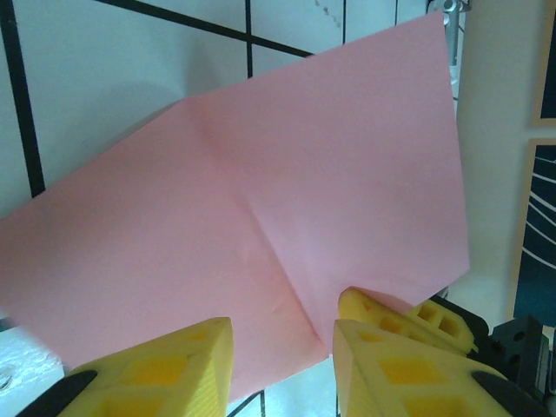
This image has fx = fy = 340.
A string stretched from point (57, 162) to point (466, 147) would measure 25.2 in.
A string stretched from point (50, 43) to point (172, 396) would measure 4.2 in.
A string stretched from point (201, 387) to point (146, 131) would measure 4.0 in.
In this image, the depth of point (172, 396) is roughly 2.3 in.
In camera coordinates, point (50, 43) has a depth of 4.1 in.
Looking through the camera, point (466, 147) is about 23.5 in away.
The depth at point (146, 131) is 5.2 in.
